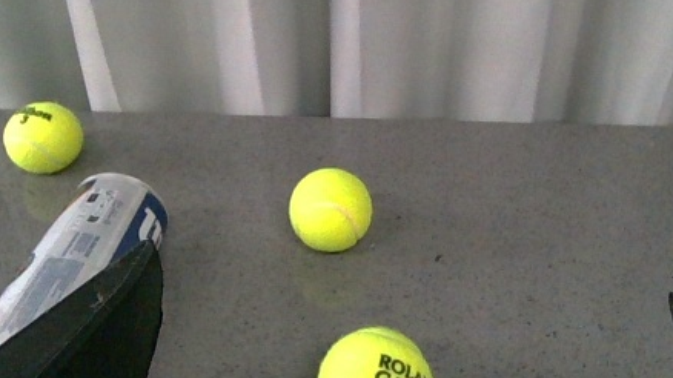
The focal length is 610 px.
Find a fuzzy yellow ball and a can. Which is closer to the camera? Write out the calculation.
Fuzzy yellow ball: at (43, 132), depth: about 56.9 cm
Can: at (116, 212), depth: about 43.6 cm
Comparison: 43.6 < 56.9
Answer: can
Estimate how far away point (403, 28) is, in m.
0.66
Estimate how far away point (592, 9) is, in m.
0.67
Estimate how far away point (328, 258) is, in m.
0.50
